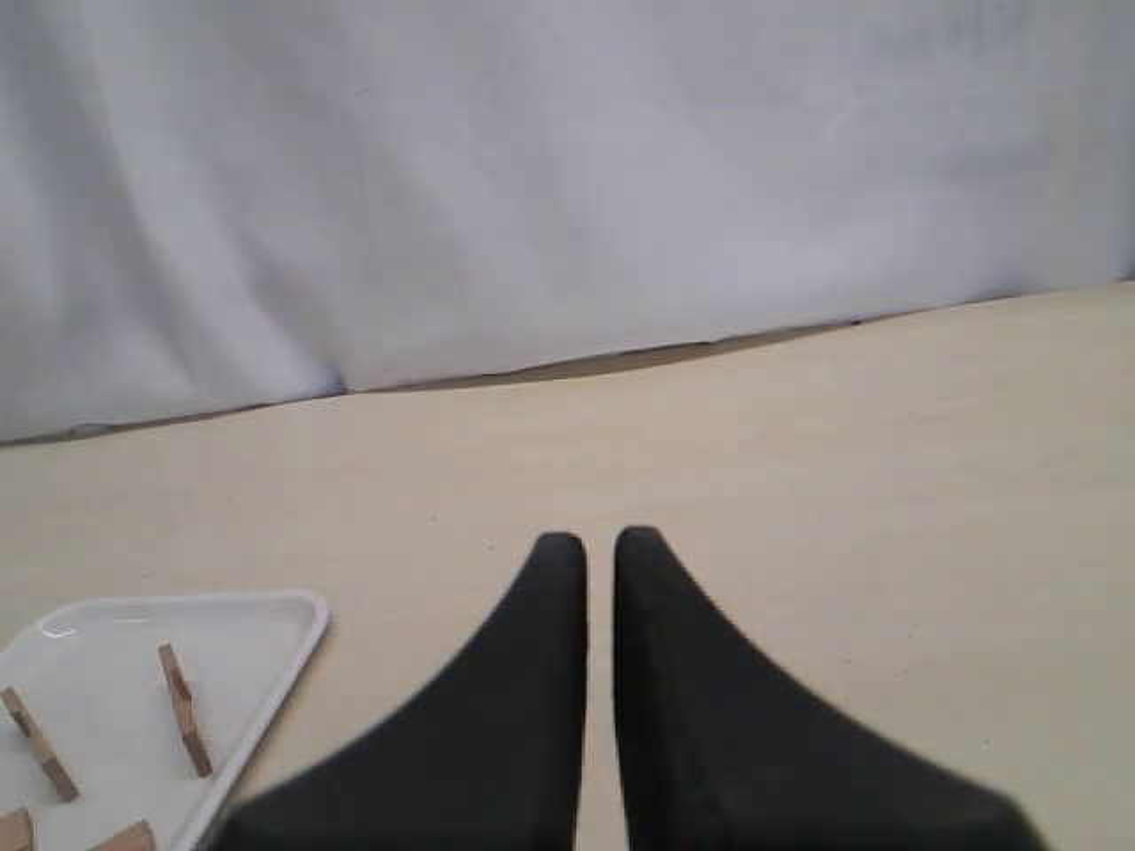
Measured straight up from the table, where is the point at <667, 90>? approximately 206 mm
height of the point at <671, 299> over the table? approximately 51 mm
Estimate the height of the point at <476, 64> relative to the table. approximately 247 mm
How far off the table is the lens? approximately 291 mm
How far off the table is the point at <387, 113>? approximately 226 mm
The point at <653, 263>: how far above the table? approximately 83 mm
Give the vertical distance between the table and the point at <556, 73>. approximately 232 mm
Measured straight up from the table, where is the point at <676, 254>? approximately 86 mm
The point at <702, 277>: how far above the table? approximately 65 mm
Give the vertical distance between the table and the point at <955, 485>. approximately 0 mm
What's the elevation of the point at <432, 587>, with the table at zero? approximately 0 mm
